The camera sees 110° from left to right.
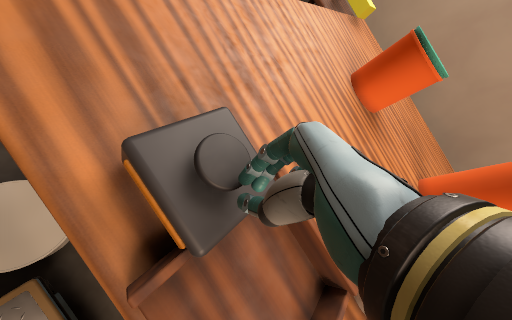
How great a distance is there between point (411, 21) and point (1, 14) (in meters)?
2.25

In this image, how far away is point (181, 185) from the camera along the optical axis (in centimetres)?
19.7

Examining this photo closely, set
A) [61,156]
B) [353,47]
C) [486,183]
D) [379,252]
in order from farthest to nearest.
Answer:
[353,47] > [486,183] > [61,156] > [379,252]

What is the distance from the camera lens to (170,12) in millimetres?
353

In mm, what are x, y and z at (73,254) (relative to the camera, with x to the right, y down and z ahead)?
(-680, 352, 675)

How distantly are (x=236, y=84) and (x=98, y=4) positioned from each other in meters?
0.24

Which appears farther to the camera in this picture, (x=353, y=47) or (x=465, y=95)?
(x=465, y=95)

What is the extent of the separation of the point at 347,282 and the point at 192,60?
18.89 inches

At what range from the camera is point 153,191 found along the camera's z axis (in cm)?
18.4

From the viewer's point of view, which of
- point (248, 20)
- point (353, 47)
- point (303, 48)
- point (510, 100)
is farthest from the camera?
point (510, 100)

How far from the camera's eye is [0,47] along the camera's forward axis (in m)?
0.20

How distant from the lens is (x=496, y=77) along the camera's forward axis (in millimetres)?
1347

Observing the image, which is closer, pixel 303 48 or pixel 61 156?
pixel 61 156

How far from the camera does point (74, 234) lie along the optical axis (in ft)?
0.61

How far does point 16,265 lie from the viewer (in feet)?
1.71

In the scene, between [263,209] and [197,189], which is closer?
[263,209]

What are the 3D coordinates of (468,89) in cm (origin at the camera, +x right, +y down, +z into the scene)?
(170.9, -56.7, 145.7)

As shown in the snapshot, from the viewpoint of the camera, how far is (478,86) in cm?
141.9

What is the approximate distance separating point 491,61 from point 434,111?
43.5 centimetres

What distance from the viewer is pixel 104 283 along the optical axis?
0.616 feet

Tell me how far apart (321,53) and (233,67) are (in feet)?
1.65

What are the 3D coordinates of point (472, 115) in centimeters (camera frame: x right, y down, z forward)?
(179.7, -36.9, 150.3)

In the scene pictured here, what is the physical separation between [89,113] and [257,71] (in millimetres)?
347
